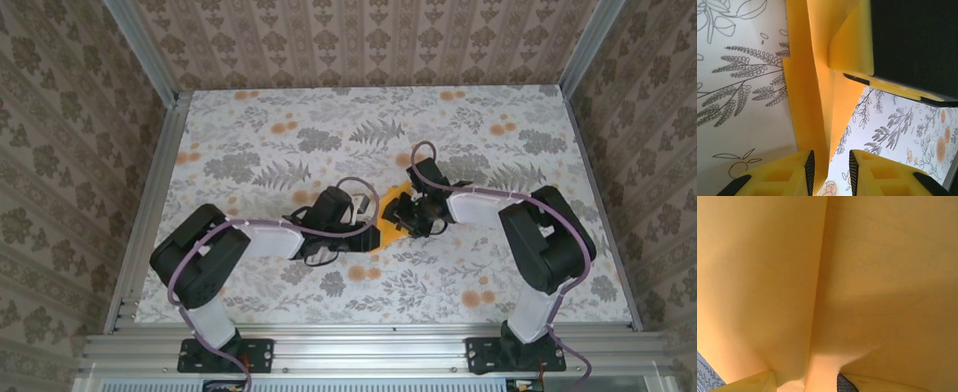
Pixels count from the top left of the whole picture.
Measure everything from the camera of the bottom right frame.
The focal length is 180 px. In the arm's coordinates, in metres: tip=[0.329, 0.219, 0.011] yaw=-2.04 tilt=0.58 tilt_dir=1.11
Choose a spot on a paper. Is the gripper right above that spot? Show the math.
Paper: at (798, 266)
Spot straight below the gripper: (818, 370)
Error right in the picture ≈ -0.007 m
Error up in the picture ≈ 0.055 m
Picture right, in the arm's axes = (cos(yaw), sin(yaw)) = (cos(-2.04), sin(-2.04)) = (-0.452, -0.892)
Picture up, in the arm's axes = (-sin(yaw), cos(yaw)) = (0.892, -0.452)
Move = error right × picture right + error up × picture up = -0.007 × (-0.452, -0.892) + 0.055 × (0.892, -0.452) = (0.052, -0.019) m
Target = tip + move = (0.329, 0.219) + (0.052, -0.019) = (0.381, 0.200) m
Length of the move = √(0.052² + (-0.019)²) = 0.055 m
Lined up (within 0.02 m)? 0.055 ≥ 0.02, so no
